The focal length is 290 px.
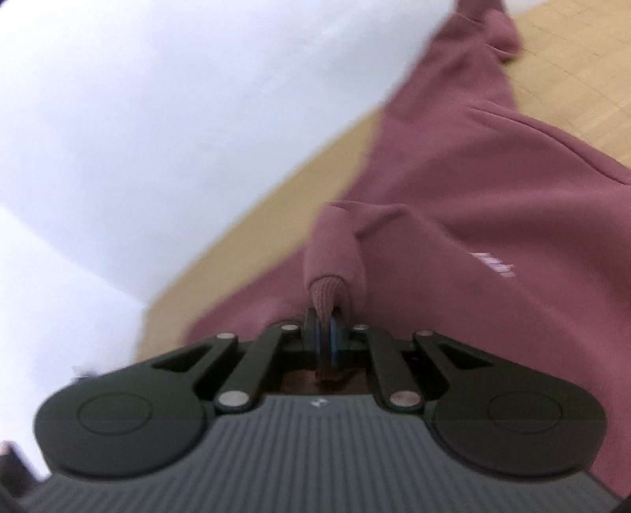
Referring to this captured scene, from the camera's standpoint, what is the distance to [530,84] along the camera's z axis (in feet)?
0.751

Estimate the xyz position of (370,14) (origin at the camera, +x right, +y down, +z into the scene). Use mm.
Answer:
(67, -345, 291)

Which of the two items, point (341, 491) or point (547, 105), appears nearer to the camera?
point (341, 491)

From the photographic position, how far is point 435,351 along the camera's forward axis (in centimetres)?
7.9

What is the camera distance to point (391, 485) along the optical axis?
0.123 ft

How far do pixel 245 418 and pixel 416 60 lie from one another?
1.492 feet

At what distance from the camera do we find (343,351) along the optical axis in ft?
0.329

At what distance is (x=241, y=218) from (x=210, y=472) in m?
0.590

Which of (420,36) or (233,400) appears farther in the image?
(420,36)

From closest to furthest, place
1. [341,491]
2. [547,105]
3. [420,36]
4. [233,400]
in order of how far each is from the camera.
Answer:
[341,491] < [233,400] < [547,105] < [420,36]

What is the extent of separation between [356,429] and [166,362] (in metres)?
0.055

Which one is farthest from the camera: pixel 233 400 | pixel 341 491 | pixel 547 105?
pixel 547 105

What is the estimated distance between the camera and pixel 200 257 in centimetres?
69.6

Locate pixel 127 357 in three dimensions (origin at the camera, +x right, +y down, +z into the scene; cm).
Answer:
(-73.4, 34.3, 89.8)

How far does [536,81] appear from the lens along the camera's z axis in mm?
225

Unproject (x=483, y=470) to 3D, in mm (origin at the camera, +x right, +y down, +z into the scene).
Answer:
(30, 37, 38)

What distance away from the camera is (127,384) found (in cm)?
5.8

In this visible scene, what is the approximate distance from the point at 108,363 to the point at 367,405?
116.0 cm

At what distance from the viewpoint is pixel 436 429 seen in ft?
0.164

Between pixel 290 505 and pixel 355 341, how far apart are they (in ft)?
0.237

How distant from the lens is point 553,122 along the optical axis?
19.4 cm

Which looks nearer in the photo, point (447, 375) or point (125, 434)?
point (125, 434)

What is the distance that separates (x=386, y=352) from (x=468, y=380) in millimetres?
27
